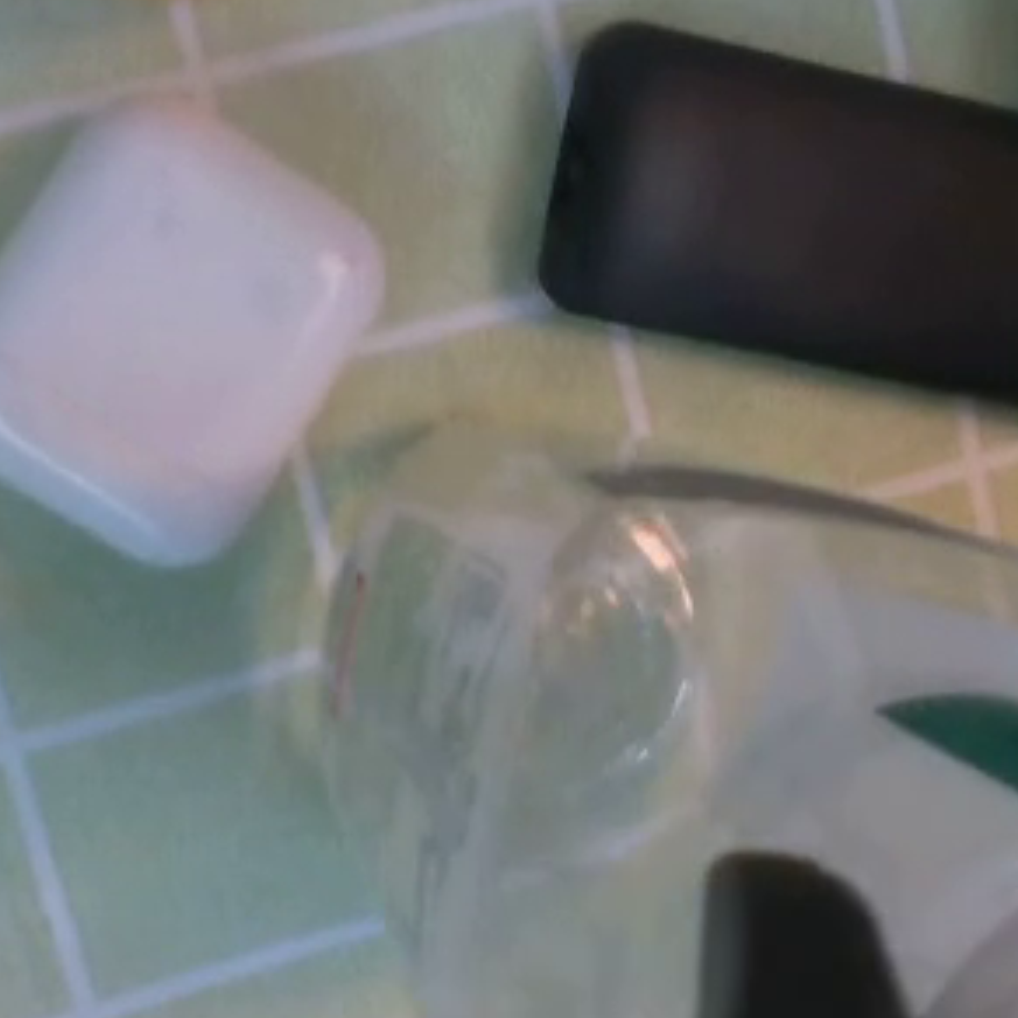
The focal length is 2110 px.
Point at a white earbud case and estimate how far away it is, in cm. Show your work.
Pixel: (166, 327)
Opposite edges: (47, 507), (270, 155)
Span in the image = √((270 − 47)² + (507 − 155)²) = 417 px
Actual span ≈ 5.2 cm
Depth = focal length × actual span ÷ span in the image = 2110 × 5.2 ÷ 417 = 26.3 cm
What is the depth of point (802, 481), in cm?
30.0
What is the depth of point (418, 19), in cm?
28.2
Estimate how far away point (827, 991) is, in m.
0.094
